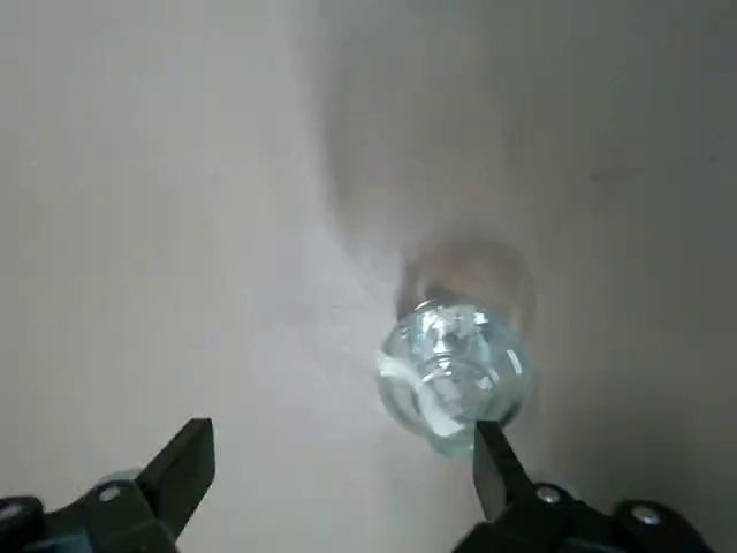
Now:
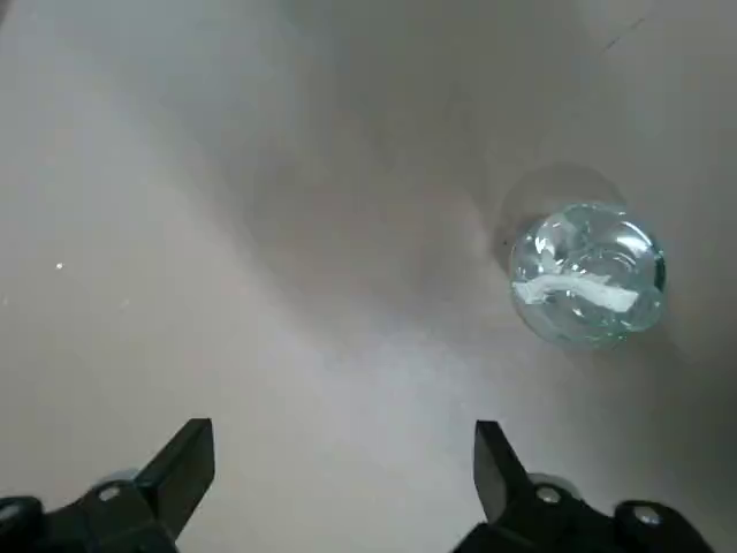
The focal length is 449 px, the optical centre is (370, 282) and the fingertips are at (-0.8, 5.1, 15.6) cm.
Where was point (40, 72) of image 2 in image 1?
out of view
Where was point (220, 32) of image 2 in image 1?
out of view
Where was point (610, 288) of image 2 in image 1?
[441, 410]
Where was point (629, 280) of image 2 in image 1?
[474, 406]
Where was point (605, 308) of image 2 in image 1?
[429, 424]
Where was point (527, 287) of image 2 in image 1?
[384, 361]
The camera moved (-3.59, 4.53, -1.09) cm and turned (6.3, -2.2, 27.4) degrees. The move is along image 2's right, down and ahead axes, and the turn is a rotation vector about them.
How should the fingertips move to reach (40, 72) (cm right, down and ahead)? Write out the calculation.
Match in image 1: out of view, so can't triangulate
Depth ≈ 25.6 cm
Right of the camera ≈ -19.0 cm
Down from the camera ≈ -12.2 cm
Offset = (right, down, depth) − fingertips = (-19.0, -12.2, 25.6) − (-0.8, 5.1, 15.6) = (-18.2, -17.3, 10.0) cm
Between the fingers? no
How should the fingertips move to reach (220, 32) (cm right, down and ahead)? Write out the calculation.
Match in image 1: out of view, so can't triangulate
Depth ≈ 24.6 cm
Right of the camera ≈ -8.3 cm
Down from the camera ≈ -13.9 cm
Offset = (right, down, depth) − fingertips = (-8.3, -13.9, 24.6) − (-0.8, 5.1, 15.6) = (-7.5, -19.0, 9.0) cm
Between the fingers? no
